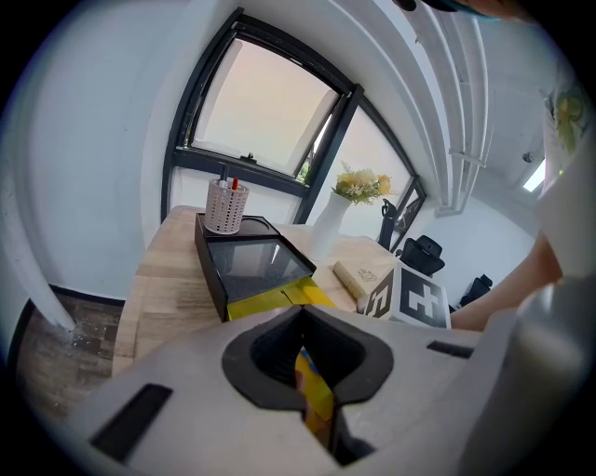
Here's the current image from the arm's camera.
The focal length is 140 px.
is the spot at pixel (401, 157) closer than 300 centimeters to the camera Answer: yep
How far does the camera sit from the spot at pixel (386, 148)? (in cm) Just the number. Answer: 119.2
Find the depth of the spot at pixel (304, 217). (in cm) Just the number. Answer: 110.0
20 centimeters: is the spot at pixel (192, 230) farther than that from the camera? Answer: yep
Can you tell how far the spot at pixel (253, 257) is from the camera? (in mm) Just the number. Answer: 280
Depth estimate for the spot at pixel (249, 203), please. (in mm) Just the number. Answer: 902
